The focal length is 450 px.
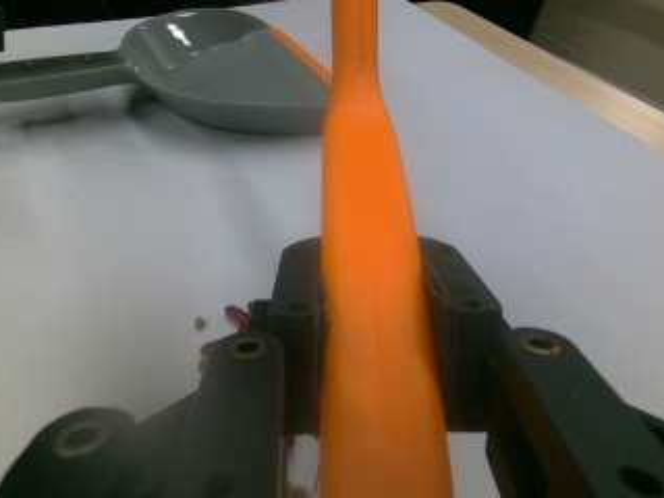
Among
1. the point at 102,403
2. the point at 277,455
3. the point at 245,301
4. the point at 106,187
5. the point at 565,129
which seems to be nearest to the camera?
the point at 277,455

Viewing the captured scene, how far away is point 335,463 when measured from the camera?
71 mm

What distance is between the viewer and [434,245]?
0.11 m

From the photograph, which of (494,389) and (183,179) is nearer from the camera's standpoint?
(494,389)

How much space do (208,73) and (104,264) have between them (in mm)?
199

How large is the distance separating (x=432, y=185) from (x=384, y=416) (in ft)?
0.70

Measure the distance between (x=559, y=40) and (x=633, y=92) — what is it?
0.28 metres

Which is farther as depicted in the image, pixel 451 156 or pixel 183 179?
pixel 451 156

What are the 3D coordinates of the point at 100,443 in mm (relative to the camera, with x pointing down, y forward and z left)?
(24, 55, 29)

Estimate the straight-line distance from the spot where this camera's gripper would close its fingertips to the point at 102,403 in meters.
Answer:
0.12

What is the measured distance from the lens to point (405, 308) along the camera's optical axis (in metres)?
0.09

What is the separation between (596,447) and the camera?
49 millimetres

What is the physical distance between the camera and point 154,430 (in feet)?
0.21

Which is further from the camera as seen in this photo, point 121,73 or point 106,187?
point 121,73

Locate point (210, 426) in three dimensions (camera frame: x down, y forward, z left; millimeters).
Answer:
(21, 54, 15)

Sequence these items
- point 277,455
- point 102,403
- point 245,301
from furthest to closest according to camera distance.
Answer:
point 245,301 > point 102,403 > point 277,455

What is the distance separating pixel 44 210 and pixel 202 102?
0.351 feet

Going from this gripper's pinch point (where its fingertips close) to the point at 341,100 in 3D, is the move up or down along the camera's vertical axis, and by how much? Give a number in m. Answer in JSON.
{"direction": "up", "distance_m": 0.045}

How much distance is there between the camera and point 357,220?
0.306 feet

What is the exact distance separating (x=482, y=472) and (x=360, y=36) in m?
0.14

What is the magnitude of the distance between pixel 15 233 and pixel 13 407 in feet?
0.33

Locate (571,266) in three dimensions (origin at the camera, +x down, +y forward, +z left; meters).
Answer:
(0.009, 0.230, -0.122)

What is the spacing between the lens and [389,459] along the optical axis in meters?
0.07

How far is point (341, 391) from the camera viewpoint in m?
0.08

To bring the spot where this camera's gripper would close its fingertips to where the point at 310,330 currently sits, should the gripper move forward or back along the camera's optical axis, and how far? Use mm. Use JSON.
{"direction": "back", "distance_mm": 37}

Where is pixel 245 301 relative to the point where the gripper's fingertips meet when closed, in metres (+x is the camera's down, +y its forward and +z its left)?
(0.018, 0.090, 0.046)

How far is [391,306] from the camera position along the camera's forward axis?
0.09 meters
